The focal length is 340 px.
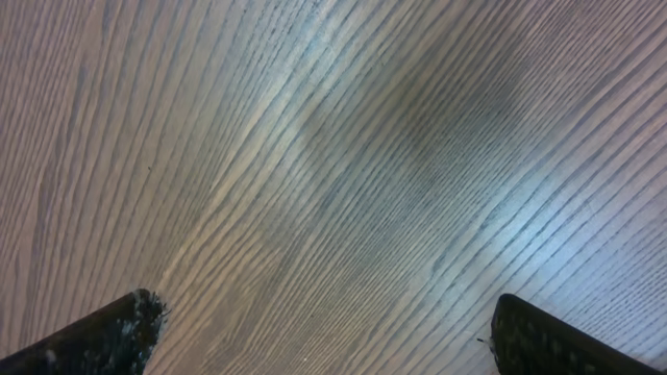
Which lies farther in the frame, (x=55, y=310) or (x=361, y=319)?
(x=55, y=310)

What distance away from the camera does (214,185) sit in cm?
25.3

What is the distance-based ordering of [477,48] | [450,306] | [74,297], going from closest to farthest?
[477,48] → [450,306] → [74,297]

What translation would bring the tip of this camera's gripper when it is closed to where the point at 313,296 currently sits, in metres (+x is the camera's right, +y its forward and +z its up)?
(-0.014, 0.180, -0.055)

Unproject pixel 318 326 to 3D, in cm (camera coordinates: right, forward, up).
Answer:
(-1.0, 28.4, -11.8)

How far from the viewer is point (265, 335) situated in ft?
0.967

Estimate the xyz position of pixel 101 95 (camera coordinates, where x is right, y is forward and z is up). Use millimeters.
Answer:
(-164, 241, 65)

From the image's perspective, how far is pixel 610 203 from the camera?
0.222 meters

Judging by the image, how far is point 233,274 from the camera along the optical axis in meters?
0.277

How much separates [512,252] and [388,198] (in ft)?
0.322

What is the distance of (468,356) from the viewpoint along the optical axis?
276 millimetres

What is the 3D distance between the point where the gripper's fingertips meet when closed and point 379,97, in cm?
15.8

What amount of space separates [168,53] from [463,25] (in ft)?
0.622

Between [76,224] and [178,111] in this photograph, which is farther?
[76,224]

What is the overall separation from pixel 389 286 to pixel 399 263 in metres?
0.023

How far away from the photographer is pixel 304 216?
25.2cm

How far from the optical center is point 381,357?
287 millimetres

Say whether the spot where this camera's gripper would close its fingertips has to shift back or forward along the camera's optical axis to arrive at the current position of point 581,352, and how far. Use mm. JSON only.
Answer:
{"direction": "back", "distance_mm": 30}

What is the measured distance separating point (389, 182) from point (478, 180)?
0.060m

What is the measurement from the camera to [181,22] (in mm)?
218

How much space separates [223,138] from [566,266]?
262 mm

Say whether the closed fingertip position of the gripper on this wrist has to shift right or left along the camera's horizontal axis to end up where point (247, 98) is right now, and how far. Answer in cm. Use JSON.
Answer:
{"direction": "left", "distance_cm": 5.6}

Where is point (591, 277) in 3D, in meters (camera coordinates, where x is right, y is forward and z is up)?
(0.188, 0.241, -0.066)

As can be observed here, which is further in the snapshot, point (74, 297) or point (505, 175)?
point (74, 297)

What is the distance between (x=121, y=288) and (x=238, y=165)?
166 millimetres

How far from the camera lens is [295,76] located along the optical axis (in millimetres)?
221

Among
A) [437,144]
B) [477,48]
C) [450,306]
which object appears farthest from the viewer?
[450,306]
